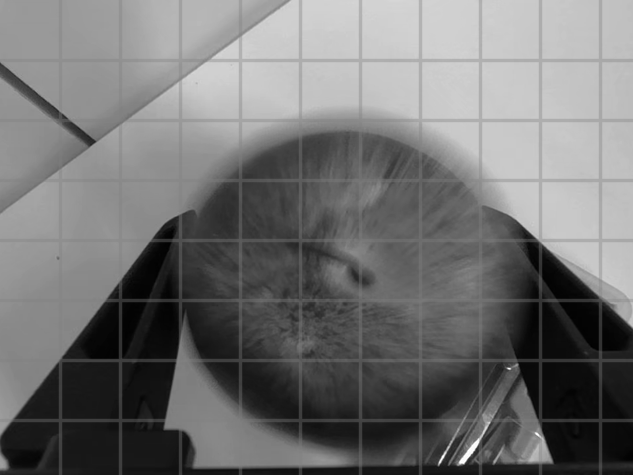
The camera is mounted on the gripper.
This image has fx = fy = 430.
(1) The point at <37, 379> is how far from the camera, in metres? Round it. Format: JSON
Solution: {"result_m": 0.17}
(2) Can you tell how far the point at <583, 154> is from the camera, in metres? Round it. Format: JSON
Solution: {"result_m": 0.17}
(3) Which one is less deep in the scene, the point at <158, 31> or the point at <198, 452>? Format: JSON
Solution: {"result": "point at <198, 452>"}
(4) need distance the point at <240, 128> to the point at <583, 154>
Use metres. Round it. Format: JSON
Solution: {"result_m": 0.15}
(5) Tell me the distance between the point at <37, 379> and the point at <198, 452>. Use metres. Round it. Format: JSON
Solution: {"result_m": 0.08}
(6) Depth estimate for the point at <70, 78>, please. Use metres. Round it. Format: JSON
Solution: {"result_m": 0.17}
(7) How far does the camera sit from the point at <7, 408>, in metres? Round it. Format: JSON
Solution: {"result_m": 0.17}
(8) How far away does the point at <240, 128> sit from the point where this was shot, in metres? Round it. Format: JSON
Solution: {"result_m": 0.19}
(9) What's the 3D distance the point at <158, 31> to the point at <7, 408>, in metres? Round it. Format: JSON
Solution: {"result_m": 0.17}
